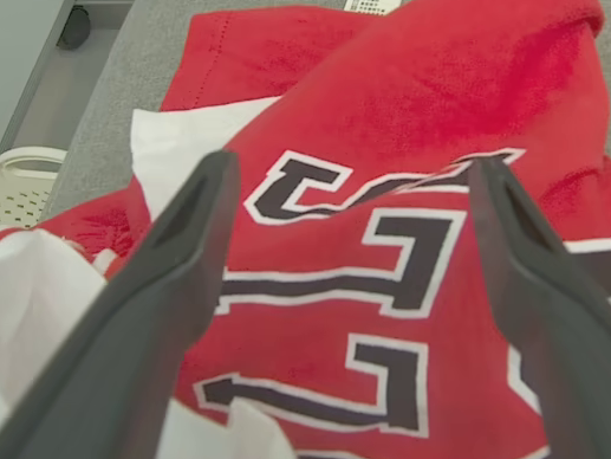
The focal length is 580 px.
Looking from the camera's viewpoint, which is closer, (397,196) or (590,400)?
(590,400)

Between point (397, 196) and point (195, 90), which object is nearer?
point (397, 196)

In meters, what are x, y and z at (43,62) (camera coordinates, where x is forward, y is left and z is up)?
(0.688, 0.317, 0.202)

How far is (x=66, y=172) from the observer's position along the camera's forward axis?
26.6 centimetres

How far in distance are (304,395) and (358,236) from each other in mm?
40

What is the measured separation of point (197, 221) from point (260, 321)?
0.191ft

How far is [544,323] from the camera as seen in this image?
0.245 feet

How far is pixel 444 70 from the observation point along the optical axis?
15.3 cm

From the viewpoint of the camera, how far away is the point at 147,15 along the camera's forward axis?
0.307 m

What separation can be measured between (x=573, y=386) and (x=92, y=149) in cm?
24.4

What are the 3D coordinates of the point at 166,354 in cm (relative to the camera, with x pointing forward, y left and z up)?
(7.7, 1.8, -1.6)

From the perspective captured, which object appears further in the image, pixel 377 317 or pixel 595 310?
pixel 377 317

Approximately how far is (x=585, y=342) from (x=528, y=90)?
4.15 inches

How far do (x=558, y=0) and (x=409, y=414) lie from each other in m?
0.121

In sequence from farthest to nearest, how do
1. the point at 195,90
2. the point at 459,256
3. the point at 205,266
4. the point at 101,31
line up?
1. the point at 101,31
2. the point at 195,90
3. the point at 459,256
4. the point at 205,266

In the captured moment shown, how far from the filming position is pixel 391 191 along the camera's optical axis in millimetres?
138

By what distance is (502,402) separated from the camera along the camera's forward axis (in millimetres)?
133

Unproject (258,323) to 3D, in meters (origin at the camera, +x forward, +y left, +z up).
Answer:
(0.142, 0.011, -0.022)

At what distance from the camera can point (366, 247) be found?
135mm

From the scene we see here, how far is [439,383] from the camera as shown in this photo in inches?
5.32

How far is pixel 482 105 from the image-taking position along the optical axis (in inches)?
6.04

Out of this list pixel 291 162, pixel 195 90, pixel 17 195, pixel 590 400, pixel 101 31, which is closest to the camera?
pixel 590 400

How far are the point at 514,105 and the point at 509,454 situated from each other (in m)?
0.088
